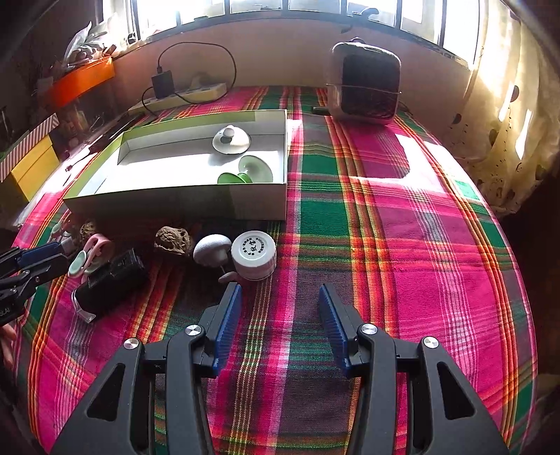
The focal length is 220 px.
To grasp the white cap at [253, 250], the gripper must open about 1.0in.
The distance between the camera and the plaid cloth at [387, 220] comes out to 6.4in.
